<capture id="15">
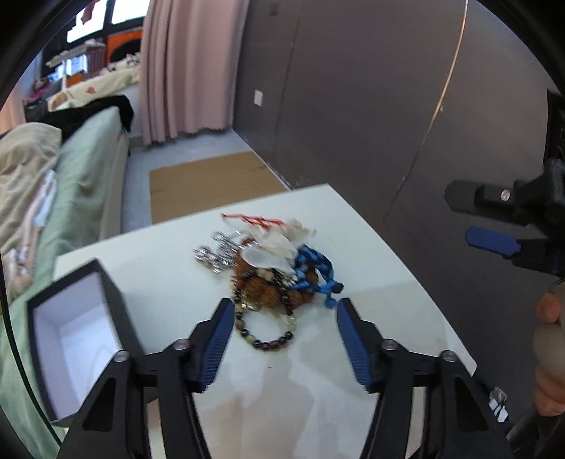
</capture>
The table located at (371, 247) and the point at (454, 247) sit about 39.2 cm from each other.
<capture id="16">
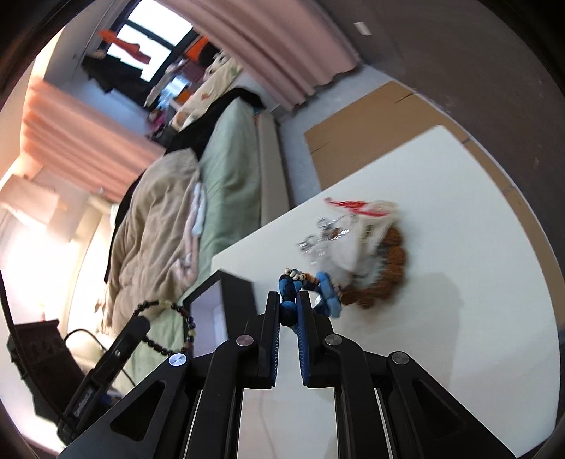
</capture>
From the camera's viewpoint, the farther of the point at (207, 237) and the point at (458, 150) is the point at (207, 237).
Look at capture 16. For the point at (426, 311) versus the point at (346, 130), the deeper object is the point at (346, 130).
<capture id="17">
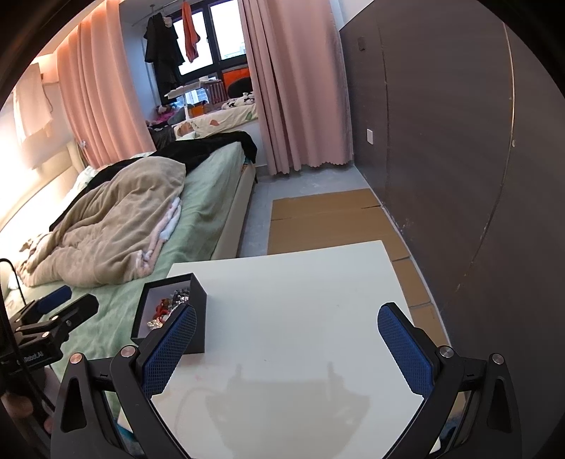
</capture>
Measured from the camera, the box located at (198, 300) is 31.4 cm away.
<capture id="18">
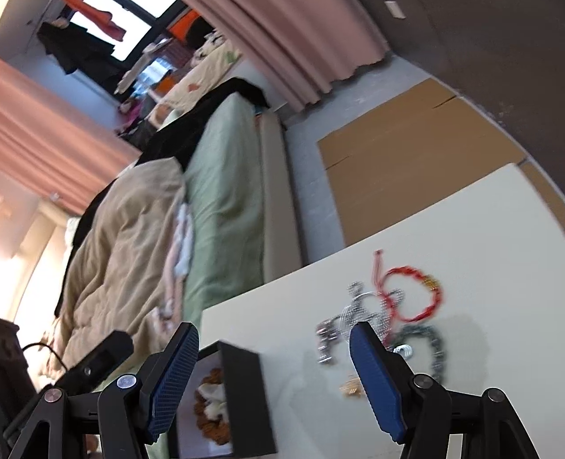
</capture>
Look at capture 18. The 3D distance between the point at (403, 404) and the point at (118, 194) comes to 78.3 cm.
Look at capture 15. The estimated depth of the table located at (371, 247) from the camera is 26.9 cm.
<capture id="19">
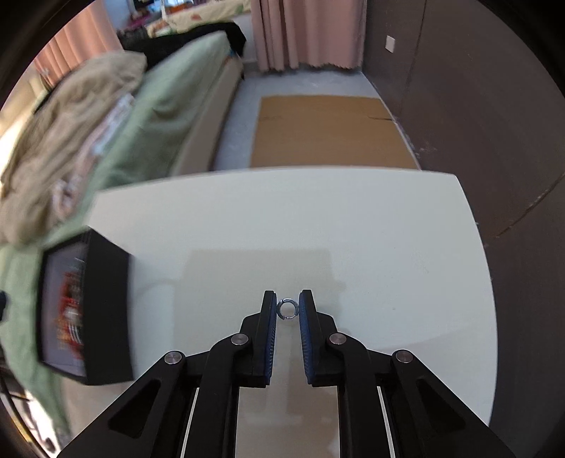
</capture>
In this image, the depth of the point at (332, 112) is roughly 90.5 cm.
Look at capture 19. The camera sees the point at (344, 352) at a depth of 6.9 cm.
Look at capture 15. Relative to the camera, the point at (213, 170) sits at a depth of 111.6 cm.
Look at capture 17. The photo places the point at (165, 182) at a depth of 67.2 cm.
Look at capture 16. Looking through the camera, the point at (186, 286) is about 42.9 cm away.
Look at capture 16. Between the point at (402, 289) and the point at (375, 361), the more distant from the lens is the point at (402, 289).
